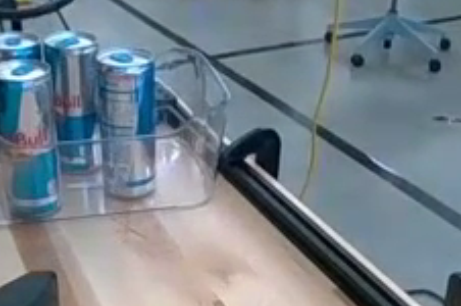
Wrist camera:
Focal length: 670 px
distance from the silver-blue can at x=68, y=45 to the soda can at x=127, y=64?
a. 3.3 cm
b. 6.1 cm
b
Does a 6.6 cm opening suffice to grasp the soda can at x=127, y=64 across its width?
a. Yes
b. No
a
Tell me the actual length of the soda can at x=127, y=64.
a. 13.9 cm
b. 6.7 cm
a
